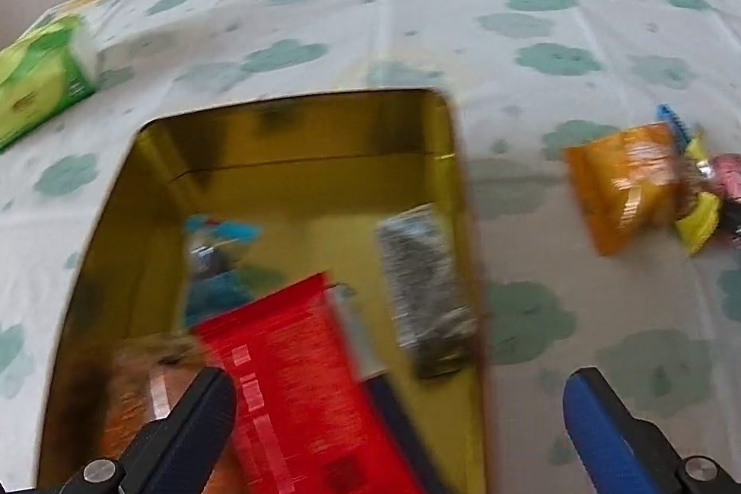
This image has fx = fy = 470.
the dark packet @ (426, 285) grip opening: 3 centimetres
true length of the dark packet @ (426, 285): 7 centimetres
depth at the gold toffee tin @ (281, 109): 23 centimetres
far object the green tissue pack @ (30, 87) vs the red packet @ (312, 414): The green tissue pack
